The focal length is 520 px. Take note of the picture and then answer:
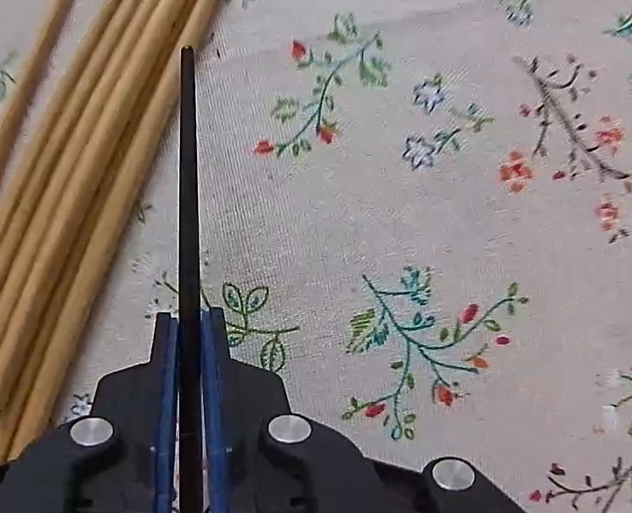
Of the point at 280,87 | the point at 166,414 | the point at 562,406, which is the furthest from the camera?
the point at 280,87

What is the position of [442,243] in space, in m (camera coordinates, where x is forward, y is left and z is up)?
(0.144, -0.036, 0.003)

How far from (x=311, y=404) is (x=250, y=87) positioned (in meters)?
0.096

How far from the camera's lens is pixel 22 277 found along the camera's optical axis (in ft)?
0.499

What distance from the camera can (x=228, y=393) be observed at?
9.5cm

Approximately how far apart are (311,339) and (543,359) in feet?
0.220

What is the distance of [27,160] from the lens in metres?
0.156

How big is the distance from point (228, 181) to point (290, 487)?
98 mm

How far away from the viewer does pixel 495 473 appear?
13.4 centimetres

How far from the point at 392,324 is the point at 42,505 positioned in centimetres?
10.2

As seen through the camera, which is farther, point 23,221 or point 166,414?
point 23,221

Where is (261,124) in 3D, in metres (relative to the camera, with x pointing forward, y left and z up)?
(0.154, 0.016, 0.040)

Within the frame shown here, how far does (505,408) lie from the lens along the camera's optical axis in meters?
0.137

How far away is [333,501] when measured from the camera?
2.74 inches

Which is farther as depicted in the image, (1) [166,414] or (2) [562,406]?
(2) [562,406]

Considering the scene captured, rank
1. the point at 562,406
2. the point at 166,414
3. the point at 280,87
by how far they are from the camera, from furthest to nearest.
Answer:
the point at 280,87
the point at 562,406
the point at 166,414

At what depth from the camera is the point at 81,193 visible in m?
0.150

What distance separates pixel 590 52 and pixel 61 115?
0.181m

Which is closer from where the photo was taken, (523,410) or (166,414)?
(166,414)

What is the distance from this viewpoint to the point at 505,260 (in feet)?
0.465

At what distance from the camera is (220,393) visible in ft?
0.310

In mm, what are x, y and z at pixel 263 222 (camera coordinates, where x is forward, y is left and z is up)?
(150, 15, 10)

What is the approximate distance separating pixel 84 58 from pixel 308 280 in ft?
0.357
